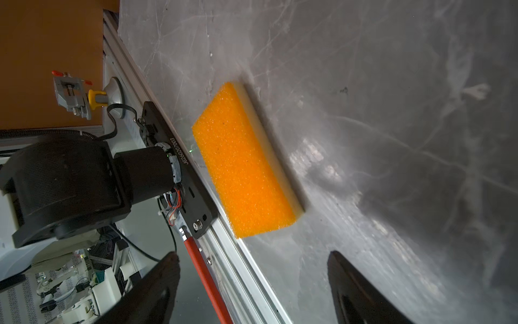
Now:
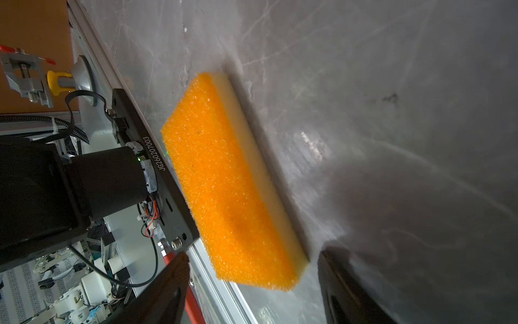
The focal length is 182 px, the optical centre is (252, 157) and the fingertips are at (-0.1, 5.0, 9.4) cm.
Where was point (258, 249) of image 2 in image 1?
[267, 200]
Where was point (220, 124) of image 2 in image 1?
[239, 115]
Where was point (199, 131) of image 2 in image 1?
[224, 122]
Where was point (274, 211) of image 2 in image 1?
[278, 173]
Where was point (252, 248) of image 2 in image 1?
[263, 201]
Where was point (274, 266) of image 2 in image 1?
[279, 210]
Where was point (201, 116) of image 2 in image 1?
[226, 111]
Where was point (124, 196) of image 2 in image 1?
[157, 184]
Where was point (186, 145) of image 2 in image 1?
[213, 134]
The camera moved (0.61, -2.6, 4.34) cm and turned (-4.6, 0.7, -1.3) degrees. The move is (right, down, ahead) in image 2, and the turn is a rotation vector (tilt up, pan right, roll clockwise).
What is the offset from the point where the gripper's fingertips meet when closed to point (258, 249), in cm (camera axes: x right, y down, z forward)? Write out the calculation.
In image 1: (267, 200)
Lens distortion: small
Without the rotation = (267, 200) rotated by (4.6, -0.7, 1.3) degrees = (264, 185)
Parallax in y = 185 - 249 = -64 px
Pixels from centre = 185 - 157 = 28 px
Depth = (focal length * move down - pixels from centre * move ahead) / parallax = (182 * (-2.6) - 28 * 4.34) / (-64) = (-473.2 - 121.52) / (-64) = -594.72 / (-64) = 9.3 cm
Right of the camera ~ 0.3 cm
Down from the camera ~ 4.4 cm
Offset = (right, down, depth) - fingertips = (0.3, 4.4, 9.3) - (-0.1, 5.0, 9.4) = (0.4, -0.6, -0.1) cm
If I closed now, would that point be between the fingertips? yes
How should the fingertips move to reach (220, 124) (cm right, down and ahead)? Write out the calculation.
In image 1: (239, 115)
Lens distortion: small
Without the rotation = (239, 115) rotated by (4.6, -0.7, 1.3) degrees = (238, 99)
Parallax in y = 99 - 124 = -25 px
Pixels from centre = 99 - 157 = -58 px
Depth = (focal length * move down - pixels from centre * move ahead) / parallax = (182 * (-2.6) - (-58) * 4.34) / (-25) = (-473.2 - (-251.72)) / (-25) = -221.48 / (-25) = 8.9 cm
Right of the camera = (x - centre x) * depth / focal length = (220 - 252) * 8.9 / 182 = -1.6 cm
Down from the camera = (y - centre y) * depth / focal length = (124 - 157) * 8.9 / 182 = -1.6 cm
Offset = (right, down, depth) - fingertips = (-1.6, -1.6, 8.9) - (-0.1, 5.0, 9.4) = (-1.5, -6.6, -0.5) cm
If I closed now, would that point be between the fingertips? no
